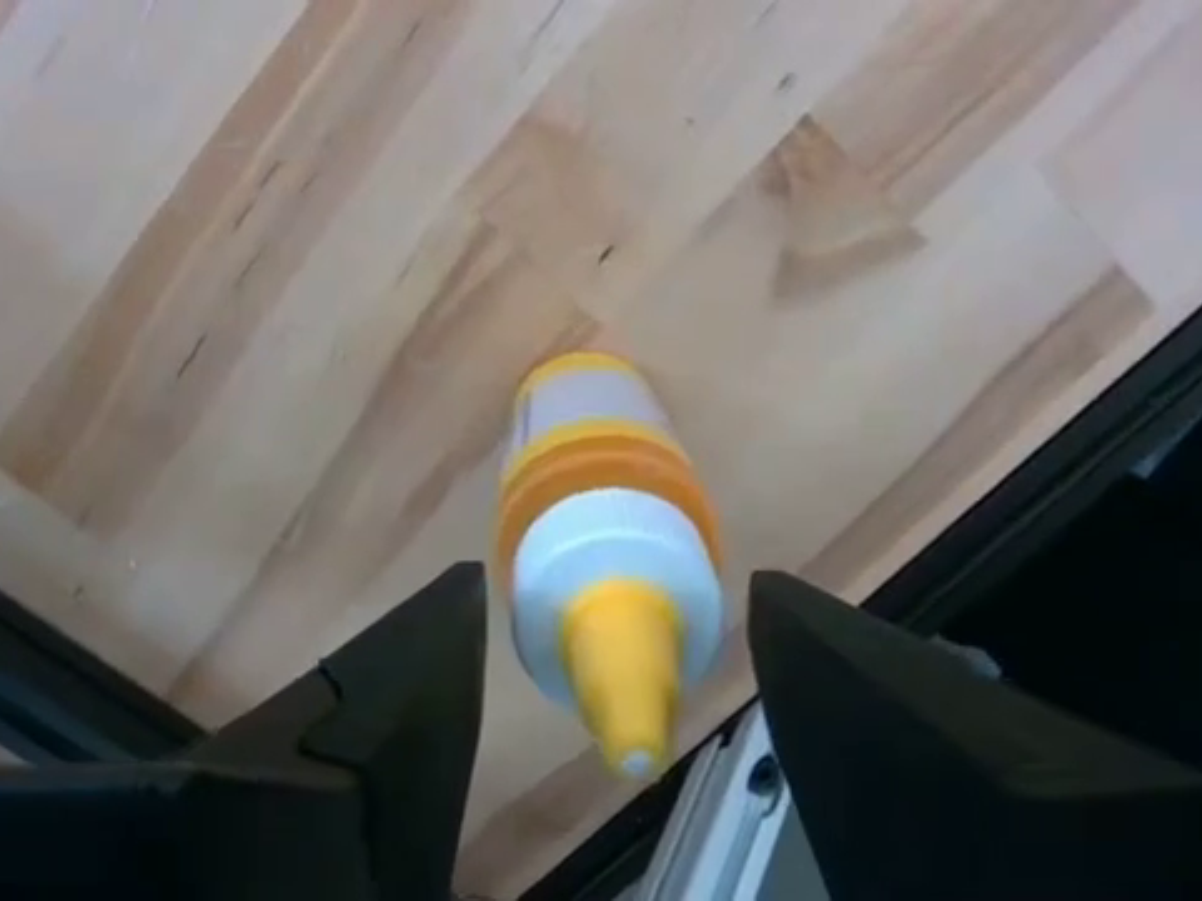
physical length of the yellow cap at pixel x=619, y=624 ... 22 mm
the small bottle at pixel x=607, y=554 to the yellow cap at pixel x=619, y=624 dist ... 10 mm
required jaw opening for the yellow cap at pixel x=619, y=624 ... 12 mm
